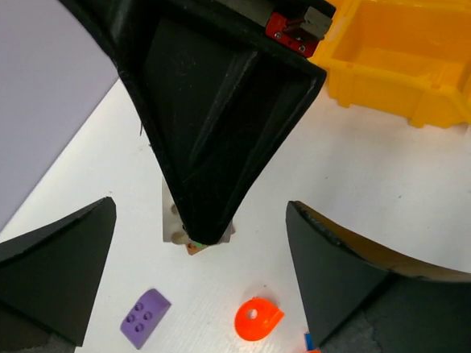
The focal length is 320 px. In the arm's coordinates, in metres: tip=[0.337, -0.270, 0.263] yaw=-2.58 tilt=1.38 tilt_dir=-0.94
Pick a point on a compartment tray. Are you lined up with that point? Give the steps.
Compartment tray: at (383, 87)
Going straight down, the gripper lands at: (199, 206)
Offset right in the image ≈ 0.147 m
Offset up in the image ≈ 0.198 m
Image right, in the arm's axes = (cos(yaw), sin(yaw)) = (cos(-2.58), sin(-2.58)) = (-0.846, -0.533)
Image up, in the arm's axes = (-sin(yaw), cos(yaw)) = (0.533, -0.846)
Move = offset right × image right + offset up × image up = 0.147 × (-0.846, -0.533) + 0.198 × (0.533, -0.846) = (-0.019, -0.246) m
New position = tip + move = (0.337, -0.270) + (-0.019, -0.246) = (0.318, -0.516) m
Distance to move = √((-0.019)² + (-0.246)²) = 0.247 m
Lined up (within 0.02 m)? 0.247 ≥ 0.02, so no
